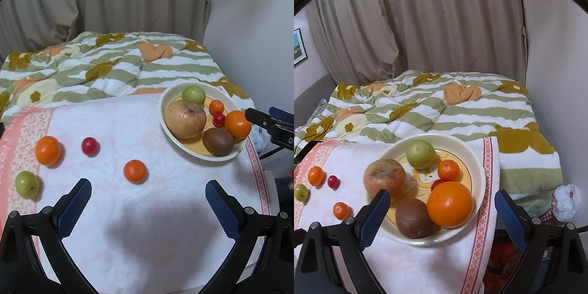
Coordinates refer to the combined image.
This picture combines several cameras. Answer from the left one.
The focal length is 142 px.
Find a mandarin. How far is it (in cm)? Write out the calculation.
Location: (135, 171)
Opposite edges: (129, 160), (141, 183)
Apparent size = √((141 − 129)² + (183 − 160)²) = 26 px
Physical size ≈ 4.0 cm
Depth = focal length × physical size ÷ apparent size = 142 × 4.0 ÷ 26 = 21.8 cm
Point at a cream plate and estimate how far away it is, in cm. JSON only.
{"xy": [166, 124], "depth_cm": 24.8}
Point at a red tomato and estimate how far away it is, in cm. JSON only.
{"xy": [90, 146], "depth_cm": 23.3}
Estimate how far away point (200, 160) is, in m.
0.25
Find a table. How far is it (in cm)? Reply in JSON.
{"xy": [150, 241], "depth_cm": 18.3}
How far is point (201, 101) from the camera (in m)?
0.28
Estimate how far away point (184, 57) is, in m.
0.73
